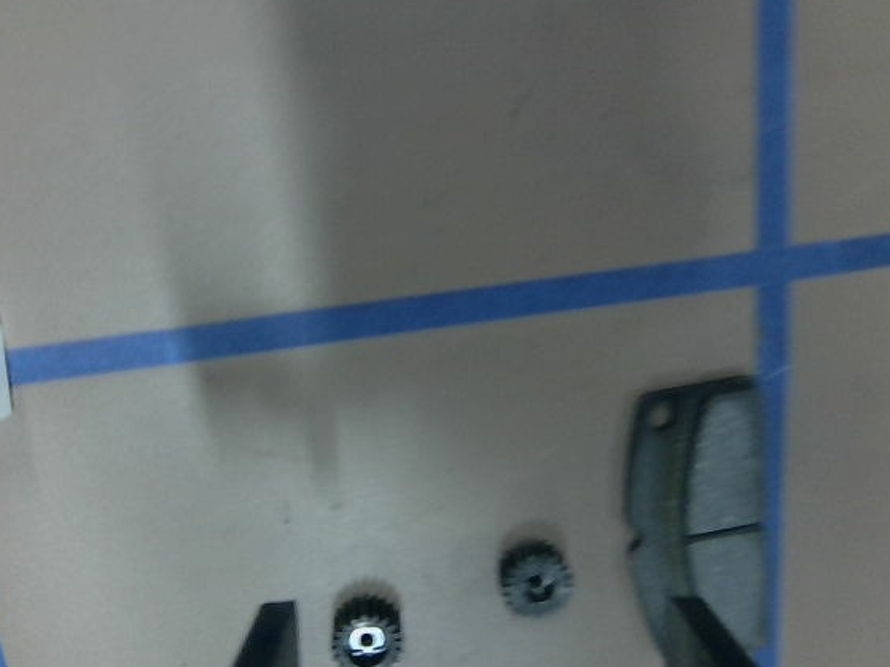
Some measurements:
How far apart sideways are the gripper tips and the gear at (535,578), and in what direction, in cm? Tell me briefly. 2.2 cm right.
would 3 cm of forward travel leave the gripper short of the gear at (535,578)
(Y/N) Y
